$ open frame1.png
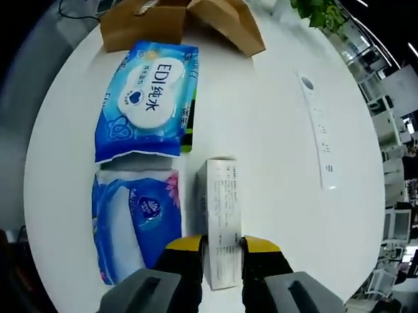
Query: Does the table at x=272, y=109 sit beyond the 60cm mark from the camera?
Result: No
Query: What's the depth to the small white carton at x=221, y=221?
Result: 10.8cm
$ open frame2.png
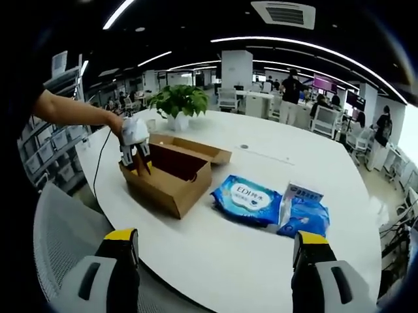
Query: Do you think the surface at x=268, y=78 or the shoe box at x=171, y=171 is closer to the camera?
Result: The shoe box at x=171, y=171
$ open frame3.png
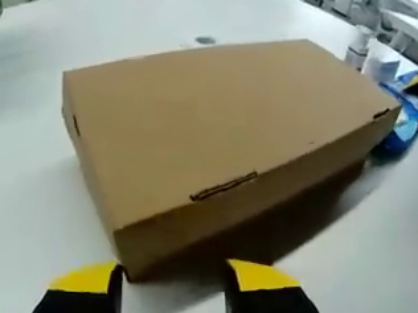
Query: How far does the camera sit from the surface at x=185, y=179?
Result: 14.4cm
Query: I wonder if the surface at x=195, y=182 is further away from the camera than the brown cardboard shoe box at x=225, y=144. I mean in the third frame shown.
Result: No
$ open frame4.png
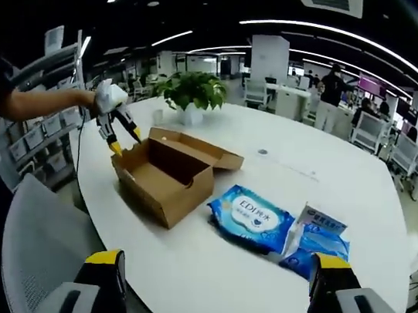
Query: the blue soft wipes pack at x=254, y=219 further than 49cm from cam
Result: No
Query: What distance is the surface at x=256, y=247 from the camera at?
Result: 28.3cm
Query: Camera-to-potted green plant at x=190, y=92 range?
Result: 75.5cm
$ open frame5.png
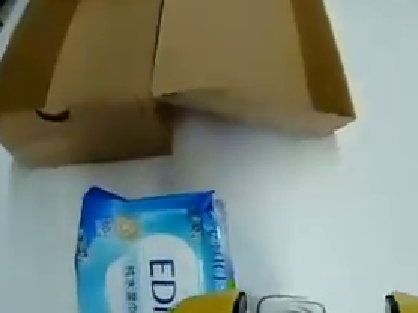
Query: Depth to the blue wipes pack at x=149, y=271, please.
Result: 21.1cm
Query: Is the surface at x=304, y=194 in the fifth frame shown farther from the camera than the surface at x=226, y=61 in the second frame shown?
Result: No
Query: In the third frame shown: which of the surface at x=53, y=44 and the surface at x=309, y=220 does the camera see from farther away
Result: The surface at x=53, y=44
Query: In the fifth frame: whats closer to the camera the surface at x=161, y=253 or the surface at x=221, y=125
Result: The surface at x=161, y=253
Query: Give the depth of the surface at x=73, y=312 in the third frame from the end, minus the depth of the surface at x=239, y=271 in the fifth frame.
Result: -17.1cm
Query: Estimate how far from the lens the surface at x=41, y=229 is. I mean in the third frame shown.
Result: 19.8cm
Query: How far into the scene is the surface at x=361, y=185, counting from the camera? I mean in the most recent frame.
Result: 25.5cm
